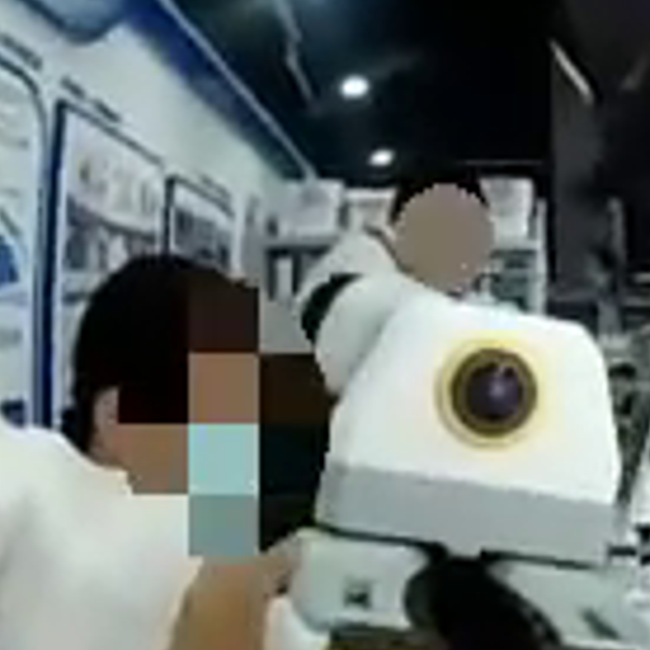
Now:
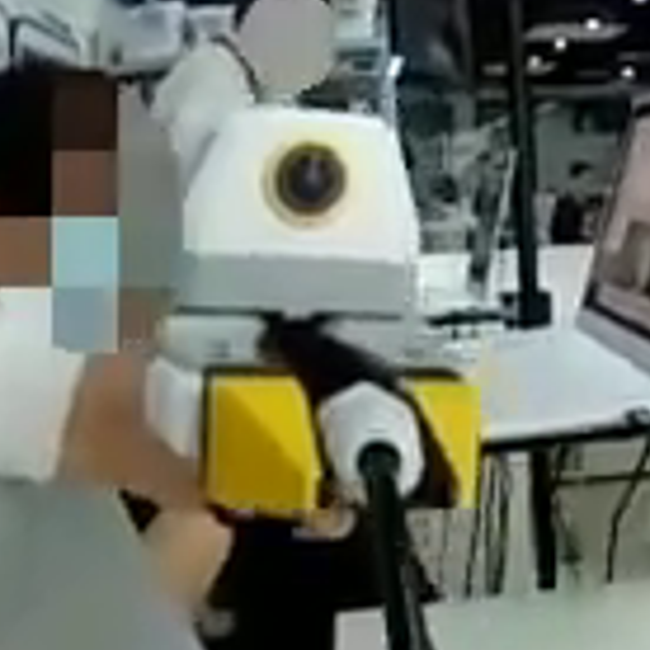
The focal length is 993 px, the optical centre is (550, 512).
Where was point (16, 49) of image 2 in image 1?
[170, 209]
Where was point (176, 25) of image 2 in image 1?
[334, 206]
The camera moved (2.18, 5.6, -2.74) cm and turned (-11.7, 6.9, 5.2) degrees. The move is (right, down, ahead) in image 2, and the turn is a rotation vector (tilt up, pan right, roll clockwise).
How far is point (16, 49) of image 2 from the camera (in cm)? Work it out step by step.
Match in image 1: (170, 209)
Lens distortion: too large to triangulate
Estimated depth ≈ 299.5 cm
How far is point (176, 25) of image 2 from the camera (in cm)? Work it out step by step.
Match in image 1: (334, 206)
Lens distortion: too large to triangulate
Estimated depth ≈ 428.9 cm
